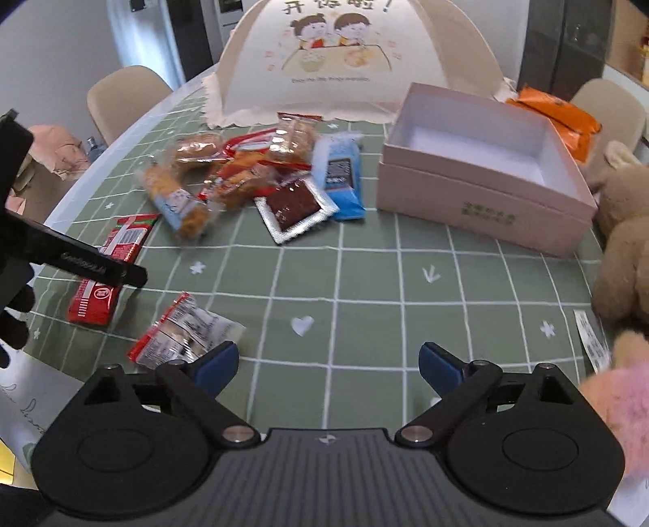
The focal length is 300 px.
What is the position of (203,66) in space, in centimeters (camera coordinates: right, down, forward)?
(-151.9, -254.0, 284.8)

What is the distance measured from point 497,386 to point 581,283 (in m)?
0.227

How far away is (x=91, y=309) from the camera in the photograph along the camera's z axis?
0.697 feet

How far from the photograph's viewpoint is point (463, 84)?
1.335 feet

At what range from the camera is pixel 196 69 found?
274.0 centimetres

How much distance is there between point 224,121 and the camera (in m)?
0.420

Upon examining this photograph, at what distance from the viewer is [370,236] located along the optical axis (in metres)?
0.253

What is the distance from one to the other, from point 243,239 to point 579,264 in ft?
1.055

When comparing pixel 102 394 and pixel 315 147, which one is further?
pixel 315 147

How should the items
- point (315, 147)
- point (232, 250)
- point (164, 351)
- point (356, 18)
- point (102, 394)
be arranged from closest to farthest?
point (102, 394), point (164, 351), point (232, 250), point (315, 147), point (356, 18)

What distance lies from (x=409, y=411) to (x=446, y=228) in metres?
0.162

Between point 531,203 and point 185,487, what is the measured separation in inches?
10.47

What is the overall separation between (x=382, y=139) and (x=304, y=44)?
8.42 inches

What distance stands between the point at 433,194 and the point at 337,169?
0.101m

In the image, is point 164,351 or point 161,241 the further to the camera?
point 161,241

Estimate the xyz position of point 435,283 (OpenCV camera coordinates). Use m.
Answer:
(0.082, 0.007, 0.220)

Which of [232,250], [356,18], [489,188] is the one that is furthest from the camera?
[356,18]

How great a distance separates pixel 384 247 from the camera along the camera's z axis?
24.4cm

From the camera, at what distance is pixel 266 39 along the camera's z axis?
37.2 centimetres

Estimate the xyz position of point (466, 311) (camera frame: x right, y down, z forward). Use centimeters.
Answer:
(10.1, 2.8, 20.3)

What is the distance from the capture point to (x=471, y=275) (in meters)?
0.221

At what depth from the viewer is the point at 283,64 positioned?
1.267 ft

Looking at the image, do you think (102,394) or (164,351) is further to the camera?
(164,351)
